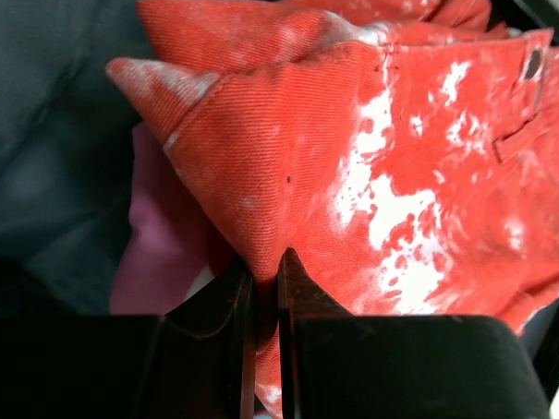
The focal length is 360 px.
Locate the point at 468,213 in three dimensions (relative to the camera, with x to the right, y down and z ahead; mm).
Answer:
(113, 2, 212)

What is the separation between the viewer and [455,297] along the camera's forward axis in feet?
0.663

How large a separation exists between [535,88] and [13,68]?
30.9 cm

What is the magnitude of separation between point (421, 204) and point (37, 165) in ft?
0.773

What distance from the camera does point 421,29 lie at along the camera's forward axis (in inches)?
6.90

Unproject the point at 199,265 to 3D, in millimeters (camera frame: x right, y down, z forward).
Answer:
(-31, 22, 140)

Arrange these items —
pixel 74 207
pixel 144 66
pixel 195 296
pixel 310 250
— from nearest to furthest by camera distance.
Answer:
pixel 195 296 < pixel 144 66 < pixel 310 250 < pixel 74 207

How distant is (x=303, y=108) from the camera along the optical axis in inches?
4.73

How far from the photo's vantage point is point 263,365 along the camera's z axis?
0.396ft

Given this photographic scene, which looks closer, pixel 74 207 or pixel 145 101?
pixel 145 101

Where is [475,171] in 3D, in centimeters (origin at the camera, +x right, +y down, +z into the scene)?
(11.7, -2.3, 21.3)

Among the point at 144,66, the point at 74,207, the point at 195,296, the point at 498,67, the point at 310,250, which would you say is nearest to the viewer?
the point at 195,296

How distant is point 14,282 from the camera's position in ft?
0.797

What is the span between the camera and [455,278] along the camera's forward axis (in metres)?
0.203

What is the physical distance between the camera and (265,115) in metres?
0.109

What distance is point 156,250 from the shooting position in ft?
0.462

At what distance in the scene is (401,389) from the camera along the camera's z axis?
0.030m

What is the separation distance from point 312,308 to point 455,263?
15.3 cm

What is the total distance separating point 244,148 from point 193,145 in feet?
0.051

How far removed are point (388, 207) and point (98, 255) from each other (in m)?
0.219

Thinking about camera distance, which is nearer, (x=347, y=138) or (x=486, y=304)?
(x=347, y=138)

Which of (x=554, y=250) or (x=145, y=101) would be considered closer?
(x=145, y=101)

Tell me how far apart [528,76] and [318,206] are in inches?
7.49
